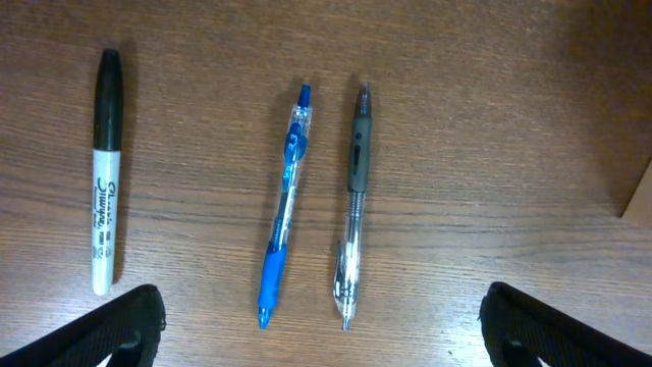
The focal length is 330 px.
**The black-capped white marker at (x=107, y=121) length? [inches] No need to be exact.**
I'd guess 5 inches.

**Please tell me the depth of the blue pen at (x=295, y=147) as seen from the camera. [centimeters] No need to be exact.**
I'd estimate 17 centimeters.

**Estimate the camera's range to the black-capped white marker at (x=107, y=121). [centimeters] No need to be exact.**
The depth is 17 centimeters.

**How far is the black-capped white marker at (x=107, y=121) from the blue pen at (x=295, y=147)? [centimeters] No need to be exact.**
Approximately 10 centimeters.

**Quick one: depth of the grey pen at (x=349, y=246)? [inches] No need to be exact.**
8 inches or so.

